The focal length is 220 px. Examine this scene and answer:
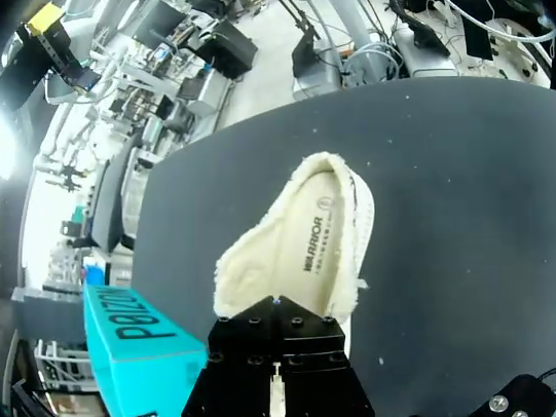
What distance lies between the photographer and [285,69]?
1547mm

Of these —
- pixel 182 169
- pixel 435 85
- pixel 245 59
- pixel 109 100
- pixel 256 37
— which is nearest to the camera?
pixel 435 85

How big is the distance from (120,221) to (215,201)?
3.204ft

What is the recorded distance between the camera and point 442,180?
0.160m

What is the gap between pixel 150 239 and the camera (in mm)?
470

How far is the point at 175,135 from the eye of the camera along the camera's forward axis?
2.231 meters

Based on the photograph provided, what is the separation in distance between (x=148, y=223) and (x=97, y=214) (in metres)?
1.578

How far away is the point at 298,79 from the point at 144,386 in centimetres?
118.0

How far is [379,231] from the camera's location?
18.7cm

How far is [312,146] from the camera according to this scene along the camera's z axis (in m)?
0.257

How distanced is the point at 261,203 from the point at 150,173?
1.656ft

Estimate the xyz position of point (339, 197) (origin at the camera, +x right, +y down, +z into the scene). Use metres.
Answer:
(0.056, -0.010, 0.191)

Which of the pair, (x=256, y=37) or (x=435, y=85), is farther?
(x=256, y=37)

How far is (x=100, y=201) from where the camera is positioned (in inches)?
56.69

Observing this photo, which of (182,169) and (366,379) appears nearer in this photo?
(366,379)

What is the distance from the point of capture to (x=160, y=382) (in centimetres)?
19.3

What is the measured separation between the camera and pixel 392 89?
0.690 ft

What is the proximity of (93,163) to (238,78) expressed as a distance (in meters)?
3.380

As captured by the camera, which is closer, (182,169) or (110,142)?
(182,169)

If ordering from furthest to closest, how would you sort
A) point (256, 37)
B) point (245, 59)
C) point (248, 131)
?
point (256, 37) > point (245, 59) > point (248, 131)

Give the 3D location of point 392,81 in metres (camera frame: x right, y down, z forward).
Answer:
(0.143, -0.162, 0.212)

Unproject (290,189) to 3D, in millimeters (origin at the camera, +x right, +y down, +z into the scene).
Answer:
(11, -17, 196)

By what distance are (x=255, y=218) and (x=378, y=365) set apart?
223 mm
